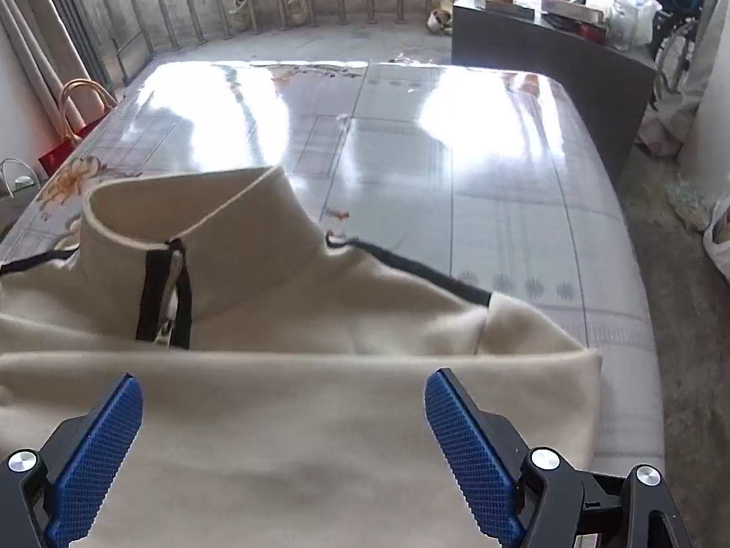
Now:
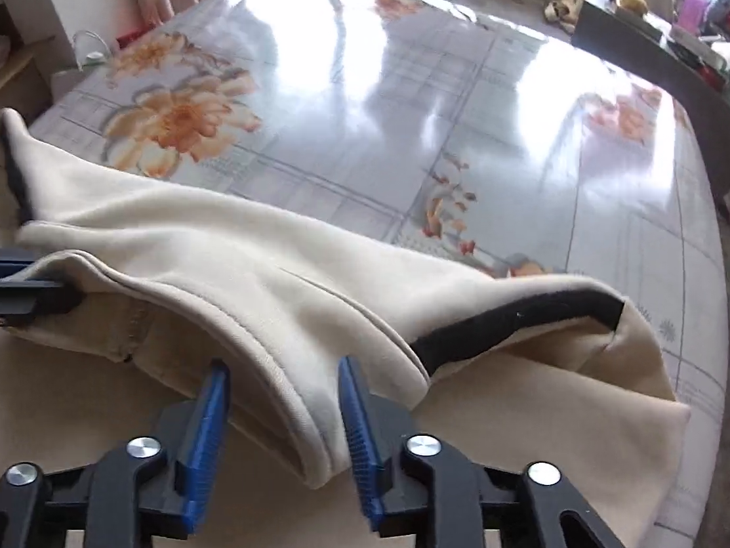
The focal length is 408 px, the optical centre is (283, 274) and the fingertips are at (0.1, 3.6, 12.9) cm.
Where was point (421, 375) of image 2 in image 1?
[325, 389]
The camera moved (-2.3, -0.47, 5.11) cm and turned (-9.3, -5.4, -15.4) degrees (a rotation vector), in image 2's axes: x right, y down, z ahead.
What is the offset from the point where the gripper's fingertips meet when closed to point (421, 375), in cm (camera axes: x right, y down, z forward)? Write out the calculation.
Match in image 1: (325, 389)
Lens distortion: too large to triangulate
Estimated depth ≈ 13.5 cm
Right of the camera ≈ 4.9 cm
Down from the camera ≈ 3.5 cm
Offset = (right, down, depth) - fingertips = (4.9, 3.5, 13.5) - (0.1, 3.6, 12.9) = (4.8, -0.1, 0.6) cm
Would the fingertips close on that exact spot? maybe
